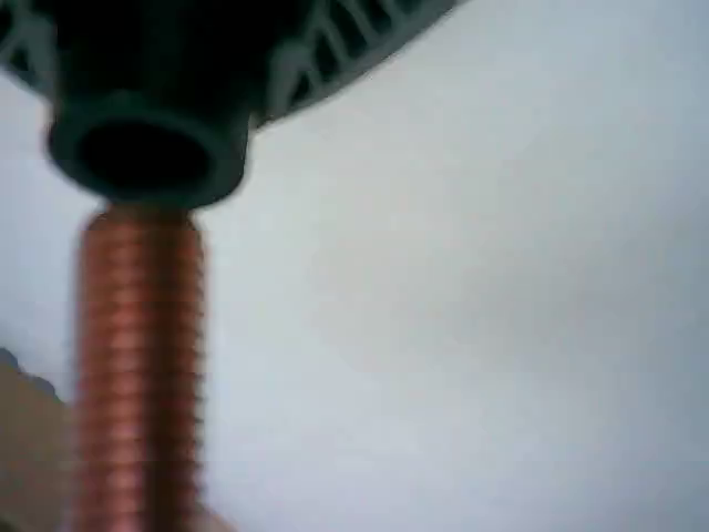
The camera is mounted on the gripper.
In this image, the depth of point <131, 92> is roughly 6cm.
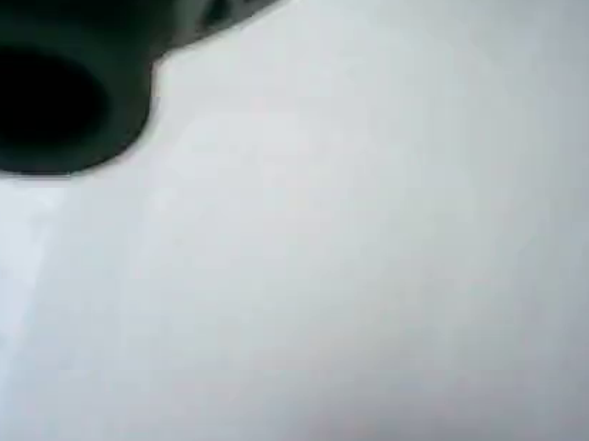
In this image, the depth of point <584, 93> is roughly 25cm.
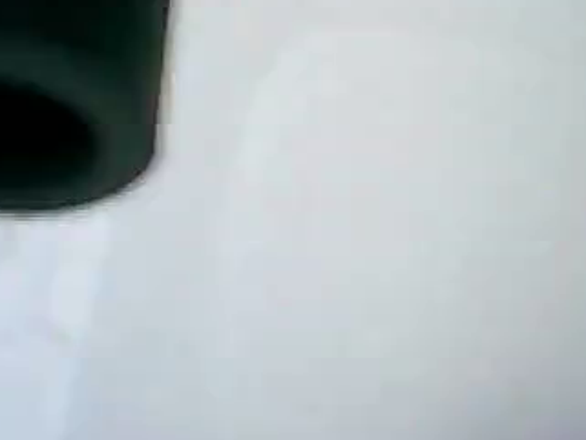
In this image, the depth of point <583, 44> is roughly 24cm.
